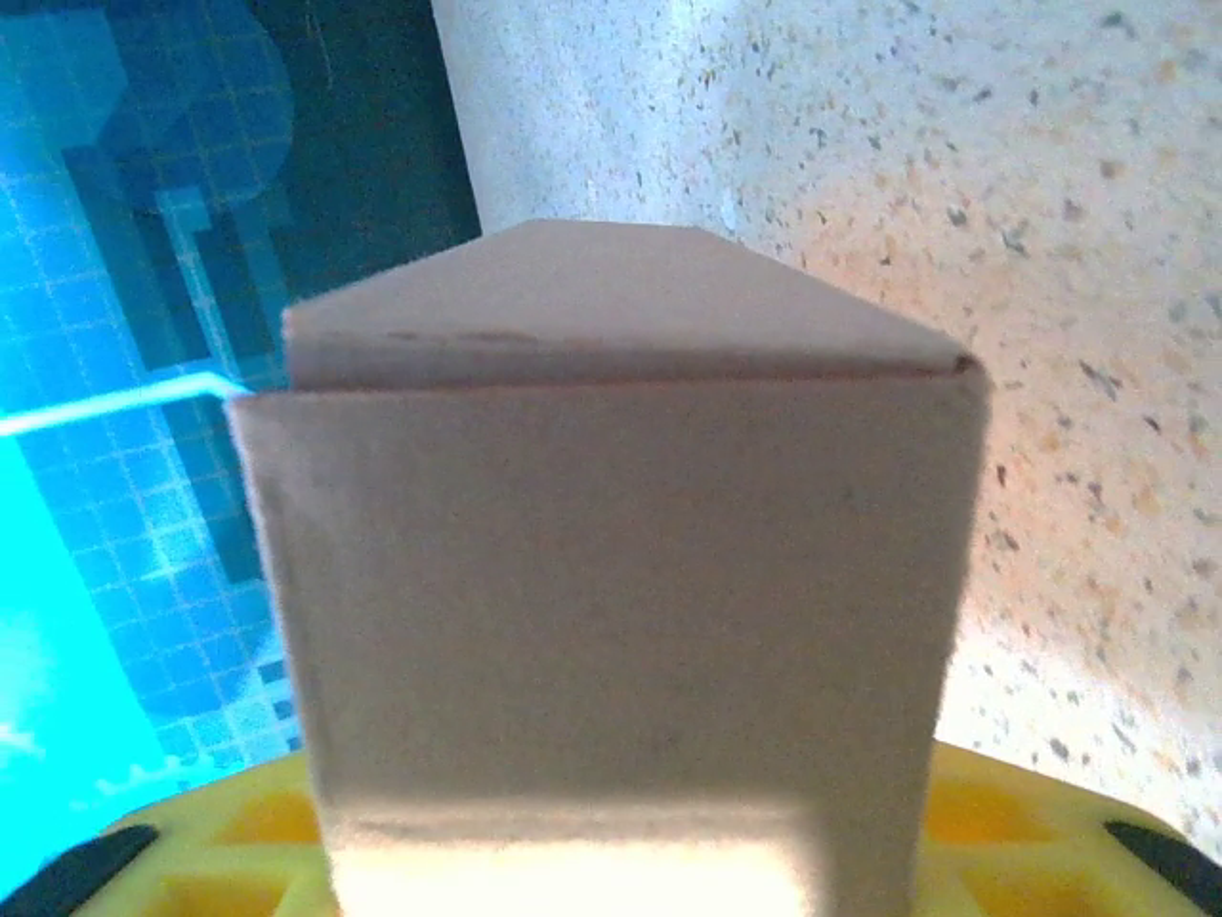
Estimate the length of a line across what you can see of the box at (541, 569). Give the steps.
Physical size ≈ 4.3 cm
Edges: (272, 569), (965, 569)
Size in the image = 965 − 272 = 693 px
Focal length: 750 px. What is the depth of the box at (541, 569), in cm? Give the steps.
Depth = focal length × physical size ÷ size in the image = 750 × 4.3 ÷ 693 = 4.7 cm
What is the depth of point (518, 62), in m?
0.36
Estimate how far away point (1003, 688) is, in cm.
13.6
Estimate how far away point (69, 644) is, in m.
0.66
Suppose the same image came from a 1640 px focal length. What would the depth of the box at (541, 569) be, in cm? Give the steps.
Depth = focal length × physical size ÷ size in the image = 1640 × 4.3 ÷ 693 = 10.2 cm
